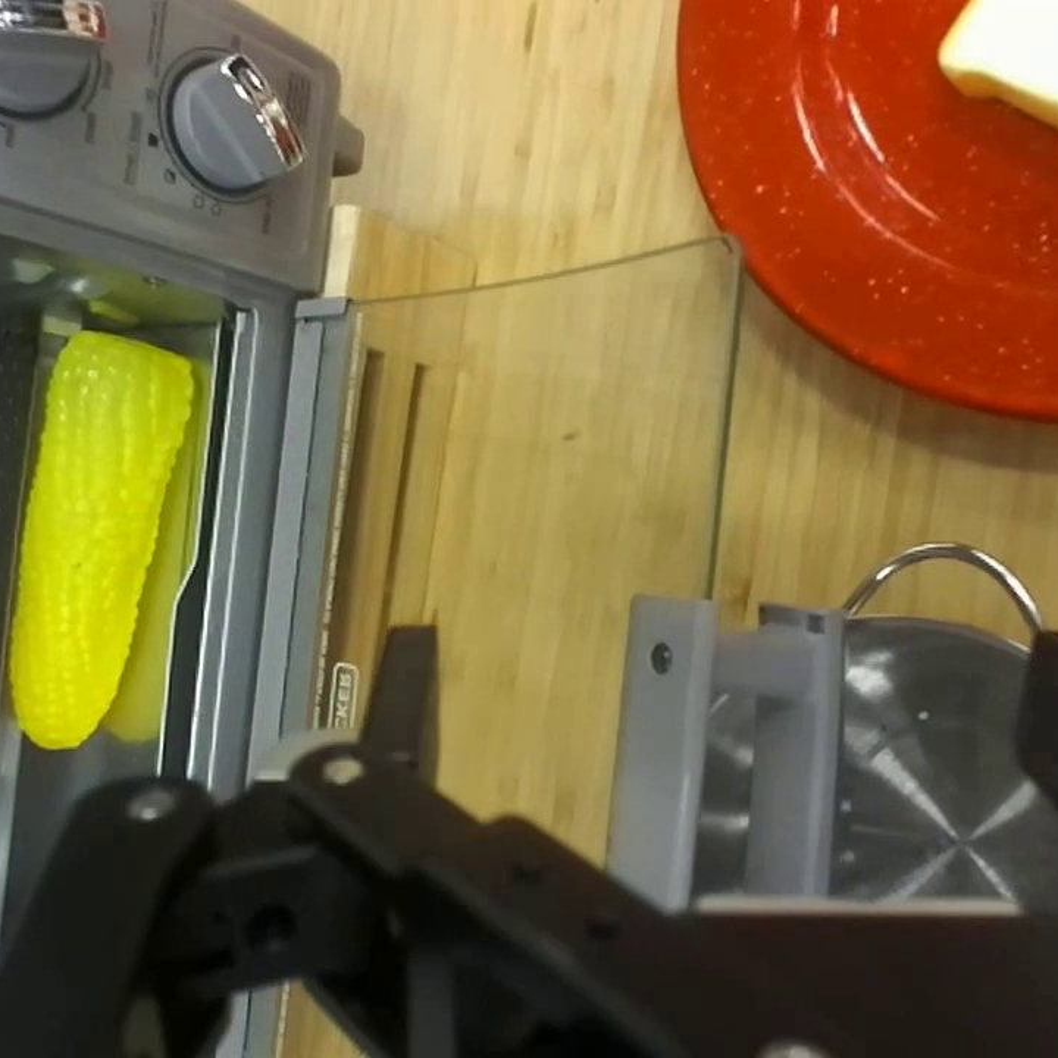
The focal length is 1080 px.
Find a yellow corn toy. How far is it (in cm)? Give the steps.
Position in the image: (121, 384)
Opposite edges: (36, 744), (132, 341)
Size in the image = √((132 − 36)² + (744 − 341)²) = 414 px
True size ≈ 15.8 cm
Depth = focal length × true size / size in the image = 1080 × 15.8 / 414 = 41.2 cm
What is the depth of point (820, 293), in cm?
30.2
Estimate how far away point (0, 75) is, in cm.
28.0
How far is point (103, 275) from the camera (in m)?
0.337
